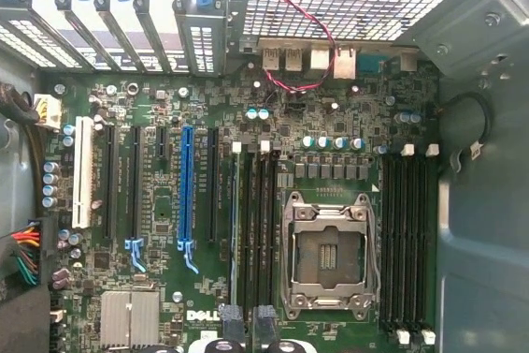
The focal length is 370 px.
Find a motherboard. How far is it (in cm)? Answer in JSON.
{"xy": [206, 194], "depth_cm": 30.1}
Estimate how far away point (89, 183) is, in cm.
29.3
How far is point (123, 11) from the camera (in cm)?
19.6
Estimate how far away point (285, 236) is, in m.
0.301
